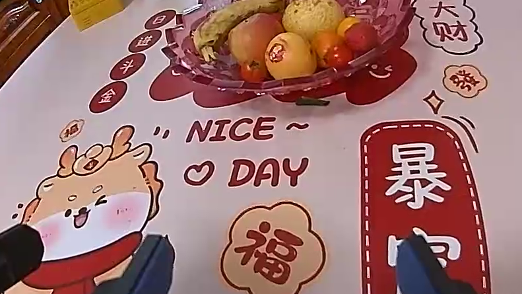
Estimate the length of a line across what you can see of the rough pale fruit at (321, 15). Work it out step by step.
Real size ≈ 7.2 cm
Opposite edges: (282, 24), (343, 11)
Size in pixels = √((343 − 282)² + (24 − 11)²) = 62 px
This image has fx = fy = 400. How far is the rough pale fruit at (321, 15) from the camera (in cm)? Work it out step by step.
Distance = focal length × real size ÷ size in pixels = 400 × 7.2 ÷ 62 = 46.5 cm
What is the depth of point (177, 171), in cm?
38.2
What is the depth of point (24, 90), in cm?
58.4
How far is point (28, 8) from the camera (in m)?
1.428
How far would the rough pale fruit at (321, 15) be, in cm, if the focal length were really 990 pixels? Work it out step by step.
Distance = focal length × real size ÷ size in pixels = 990 × 7.2 ÷ 62 = 115.0 cm
